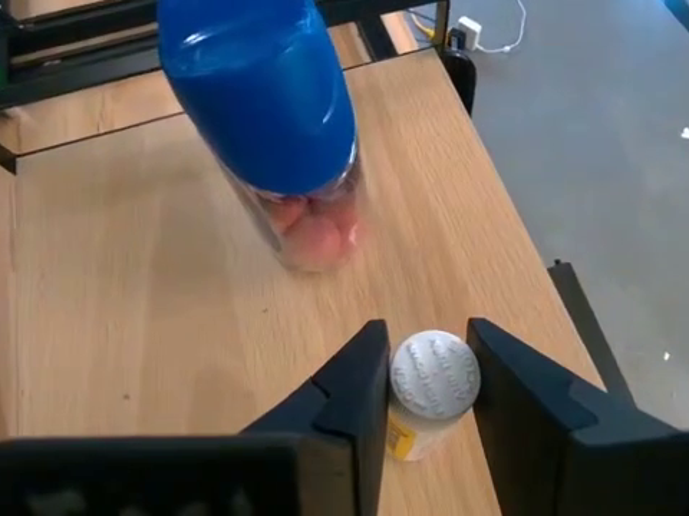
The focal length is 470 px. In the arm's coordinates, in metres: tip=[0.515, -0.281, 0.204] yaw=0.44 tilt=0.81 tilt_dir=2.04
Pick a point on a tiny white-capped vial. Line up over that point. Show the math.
Tiny white-capped vial: pixel (434, 376)
Spot straight below the gripper: (434, 336)
Gap right in the image ≈ -0.002 m
Gap up in the image ≈ -0.013 m
Image right, in the arm's axes = (cos(yaw), sin(yaw)) = (cos(0.44), sin(0.44)) = (0.905, 0.426)
Image up, in the arm's axes = (-sin(yaw), cos(yaw)) = (-0.426, 0.905)
Move = gap right × image right + gap up × image up = -0.002 × (0.905, 0.426) + (-0.013) × (-0.426, 0.905) = (0.004, -0.013) m
Target = tip + move = (0.515, -0.281) + (0.004, -0.013) = (0.519, -0.294) m
Distance to move = √(0.004² + (-0.013)²) = 0.014 m
Lined up already (within 0.02 m)? 0.014 < 0.02, so yes
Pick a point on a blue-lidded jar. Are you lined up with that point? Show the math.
Blue-lidded jar: pixel (273, 106)
Spot straight below the gripper: (434, 336)
Gap right in the image ≈ -0.036 m
Gap up in the image ≈ 0.043 m
Image right, in the arm's axes = (cos(yaw), sin(yaw)) = (cos(0.44), sin(0.44)) = (0.905, 0.426)
Image up, in the arm's axes = (-sin(yaw), cos(yaw)) = (-0.426, 0.905)
Move = gap right × image right + gap up × image up = -0.036 × (0.905, 0.426) + 0.043 × (-0.426, 0.905) = (-0.051, 0.024) m
Target = tip + move = (0.515, -0.281) + (-0.051, 0.024) = (0.464, -0.257) m
Distance to move = √((-0.051)² + 0.024²) = 0.056 m
Lined up (within 0.02 m)? 0.056 ≥ 0.02, so no
